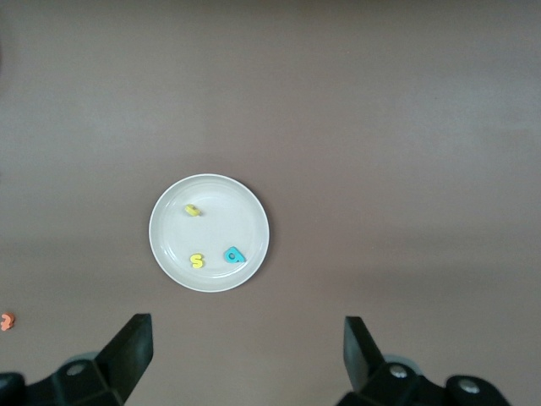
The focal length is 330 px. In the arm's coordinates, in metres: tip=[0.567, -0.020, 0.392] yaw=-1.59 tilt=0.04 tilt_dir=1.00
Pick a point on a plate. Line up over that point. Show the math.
Plate: at (228, 233)
Spot straight below the gripper: (271, 217)
Error right in the image ≈ -0.074 m
Error up in the image ≈ -0.026 m
Image right, in the arm's axes = (cos(yaw), sin(yaw)) = (cos(-1.59), sin(-1.59)) = (-0.019, -1.000)
Image up, in the arm's axes = (-sin(yaw), cos(yaw)) = (1.000, -0.019)
Move = error right × image right + error up × image up = -0.074 × (-0.019, -1.000) + (-0.026) × (1.000, -0.019) = (-0.025, 0.074) m
Goal = tip + move = (0.567, -0.020) + (-0.025, 0.074) = (0.542, 0.054) m
Distance to move = √((-0.025)² + 0.074²) = 0.078 m
Already lined up (within 0.02 m)? 0.078 ≥ 0.02, so no
